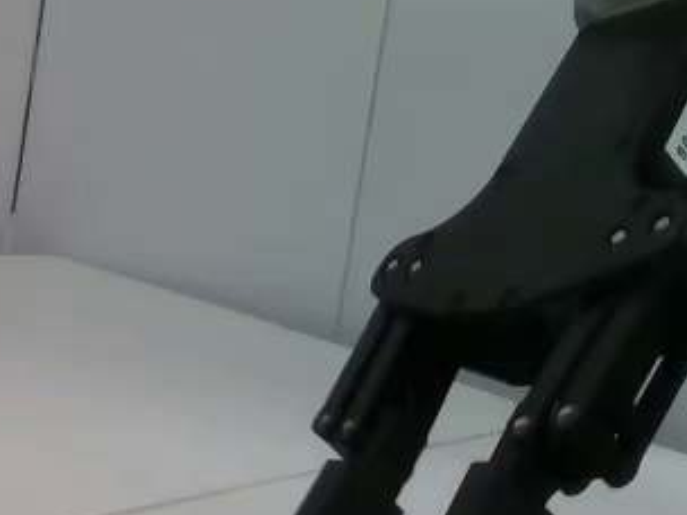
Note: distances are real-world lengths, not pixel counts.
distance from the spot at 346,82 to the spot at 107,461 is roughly 482 mm
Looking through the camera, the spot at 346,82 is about 1137 mm away.
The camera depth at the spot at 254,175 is 1200 mm.
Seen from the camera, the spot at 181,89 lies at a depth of 1249 mm.
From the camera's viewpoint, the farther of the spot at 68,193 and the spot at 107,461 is the spot at 68,193.
